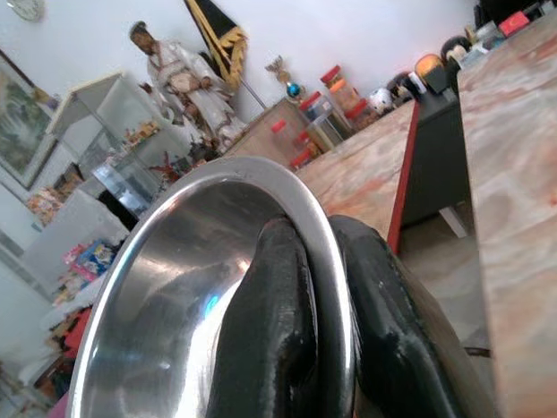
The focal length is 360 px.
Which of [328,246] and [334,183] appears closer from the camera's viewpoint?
[328,246]

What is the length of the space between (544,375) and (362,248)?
18.5 centimetres

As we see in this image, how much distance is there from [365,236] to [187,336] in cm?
11.1

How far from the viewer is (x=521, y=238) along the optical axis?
277 mm

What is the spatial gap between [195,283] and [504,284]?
218 millimetres

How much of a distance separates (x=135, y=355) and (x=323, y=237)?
0.12 m

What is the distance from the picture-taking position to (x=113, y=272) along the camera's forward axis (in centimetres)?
15.6

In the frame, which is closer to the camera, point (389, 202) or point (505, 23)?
point (389, 202)

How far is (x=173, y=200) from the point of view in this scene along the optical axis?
0.473ft

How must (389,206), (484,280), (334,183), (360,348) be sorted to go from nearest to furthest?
1. (360,348)
2. (484,280)
3. (389,206)
4. (334,183)

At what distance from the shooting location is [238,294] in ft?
0.22

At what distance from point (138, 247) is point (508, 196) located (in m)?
0.32

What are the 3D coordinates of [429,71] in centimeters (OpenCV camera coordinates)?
(58.6, -53.6, 139.7)

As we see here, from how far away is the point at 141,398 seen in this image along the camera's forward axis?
14.7 cm

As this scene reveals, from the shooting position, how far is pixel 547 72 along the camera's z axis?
1.547 feet

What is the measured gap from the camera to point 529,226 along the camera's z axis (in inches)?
11.11

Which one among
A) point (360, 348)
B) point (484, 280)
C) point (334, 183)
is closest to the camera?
point (360, 348)

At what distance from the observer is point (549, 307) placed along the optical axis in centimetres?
21.8

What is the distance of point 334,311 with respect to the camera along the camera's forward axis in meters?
0.07

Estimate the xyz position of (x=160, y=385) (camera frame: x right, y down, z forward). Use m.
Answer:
(-0.049, 0.073, 0.151)

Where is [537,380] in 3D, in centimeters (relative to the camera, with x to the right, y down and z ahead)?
(13.5, 9.0, 19.1)

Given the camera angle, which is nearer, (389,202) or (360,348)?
(360,348)

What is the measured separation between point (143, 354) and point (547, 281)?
0.24m
